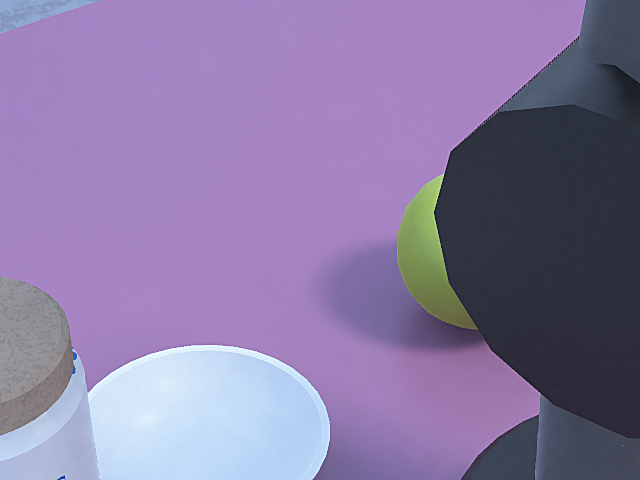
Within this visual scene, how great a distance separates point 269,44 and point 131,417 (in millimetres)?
269

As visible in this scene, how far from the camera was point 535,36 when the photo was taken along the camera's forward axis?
0.873 metres

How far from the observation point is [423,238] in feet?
2.230

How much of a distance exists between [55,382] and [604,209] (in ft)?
0.516

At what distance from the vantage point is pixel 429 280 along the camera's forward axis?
680mm

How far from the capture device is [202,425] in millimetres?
666

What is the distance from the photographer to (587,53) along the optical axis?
18.05 inches

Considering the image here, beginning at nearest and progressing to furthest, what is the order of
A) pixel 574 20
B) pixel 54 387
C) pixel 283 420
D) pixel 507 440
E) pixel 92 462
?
1. pixel 54 387
2. pixel 92 462
3. pixel 507 440
4. pixel 283 420
5. pixel 574 20

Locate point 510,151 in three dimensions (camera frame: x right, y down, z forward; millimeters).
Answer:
(47, -22, 452)

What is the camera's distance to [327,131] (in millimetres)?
816

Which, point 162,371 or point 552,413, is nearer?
point 552,413

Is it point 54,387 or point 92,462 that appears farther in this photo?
point 92,462

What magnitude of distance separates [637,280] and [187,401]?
0.849 ft

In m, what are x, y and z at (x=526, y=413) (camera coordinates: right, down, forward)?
(0.076, 0.064, 0.672)

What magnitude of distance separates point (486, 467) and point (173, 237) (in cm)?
20.9

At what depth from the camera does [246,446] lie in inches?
25.87

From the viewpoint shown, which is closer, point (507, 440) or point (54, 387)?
point (54, 387)

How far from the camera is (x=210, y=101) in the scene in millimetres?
837

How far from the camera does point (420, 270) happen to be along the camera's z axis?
68.2 centimetres

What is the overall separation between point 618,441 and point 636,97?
0.391ft

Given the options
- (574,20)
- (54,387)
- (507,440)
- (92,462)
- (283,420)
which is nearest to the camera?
(54,387)

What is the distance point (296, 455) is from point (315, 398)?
0.021 metres

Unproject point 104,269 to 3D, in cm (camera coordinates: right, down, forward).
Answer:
(-8.8, 1.2, 74.4)
